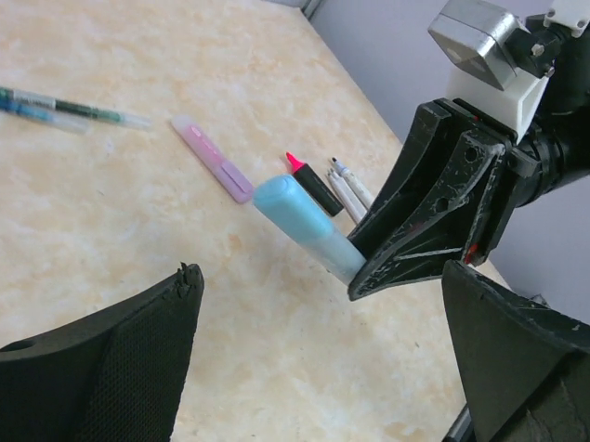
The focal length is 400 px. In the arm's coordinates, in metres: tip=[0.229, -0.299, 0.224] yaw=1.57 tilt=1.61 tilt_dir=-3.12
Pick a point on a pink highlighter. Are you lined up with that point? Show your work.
Pink highlighter: pixel (229, 176)
Going straight down, the gripper lands at: (160, 418)
Gap right in the picture ≈ 0.001 m
Gap up in the picture ≈ 0.231 m
Picture right, in the arm's axes = (cos(yaw), sin(yaw)) = (cos(1.57), sin(1.57)) = (0.001, 1.000)
Picture up, in the arm's axes = (-sin(yaw), cos(yaw)) = (-1.000, 0.001)
Move = gap right × picture right + gap up × picture up = 0.001 × (0.001, 1.000) + 0.231 × (-1.000, 0.001) = (-0.231, 0.001) m
Target = tip + move = (0.229, -0.299) + (-0.231, 0.001) = (-0.002, -0.298) m
Length of the move = √((-0.231)² + 0.001²) = 0.231 m
Lined up (within 0.02 m)? 0.231 ≥ 0.02, so no
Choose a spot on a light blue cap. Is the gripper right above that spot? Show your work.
Light blue cap: pixel (284, 202)
Going straight down, the gripper lands at: (160, 418)
Gap right in the picture ≈ -0.011 m, ignoring height (the point only appears right of the landing spot because of the viewpoint)
Gap up in the picture ≈ 0.044 m
Picture right, in the arm's axes = (cos(yaw), sin(yaw)) = (cos(1.57), sin(1.57)) = (0.001, 1.000)
Picture up, in the arm's axes = (-sin(yaw), cos(yaw)) = (-1.000, 0.001)
Move = gap right × picture right + gap up × picture up = -0.011 × (0.001, 1.000) + 0.044 × (-1.000, 0.001) = (-0.044, -0.011) m
Target = tip + move = (0.229, -0.299) + (-0.044, -0.011) = (0.185, -0.310) m
Length of the move = √((-0.044)² + (-0.011)²) = 0.045 m
Lined up (within 0.02 m)? 0.045 ≥ 0.02, so no
